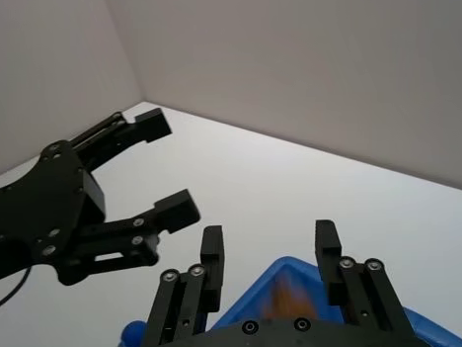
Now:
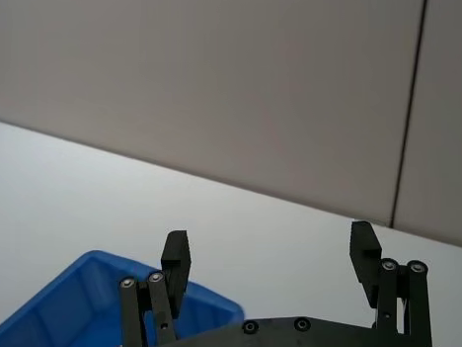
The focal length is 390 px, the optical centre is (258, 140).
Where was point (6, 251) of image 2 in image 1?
[191, 240]
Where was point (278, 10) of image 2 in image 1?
out of view
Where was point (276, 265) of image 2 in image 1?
out of view
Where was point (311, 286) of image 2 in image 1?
out of view
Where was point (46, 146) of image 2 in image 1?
[214, 132]
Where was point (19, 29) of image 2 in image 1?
[186, 18]
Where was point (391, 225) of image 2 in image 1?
out of view
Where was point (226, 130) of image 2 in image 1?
[414, 113]
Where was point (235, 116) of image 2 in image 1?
[428, 97]
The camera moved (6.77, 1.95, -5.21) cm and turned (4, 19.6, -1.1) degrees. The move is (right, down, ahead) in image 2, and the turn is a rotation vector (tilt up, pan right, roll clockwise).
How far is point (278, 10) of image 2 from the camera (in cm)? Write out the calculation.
Match in image 1: out of view, so can't triangulate
Depth by eye ≈ 44.9 cm
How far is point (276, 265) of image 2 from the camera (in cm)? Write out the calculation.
Match in image 1: out of view, so can't triangulate
Depth by eye ≈ 45.0 cm
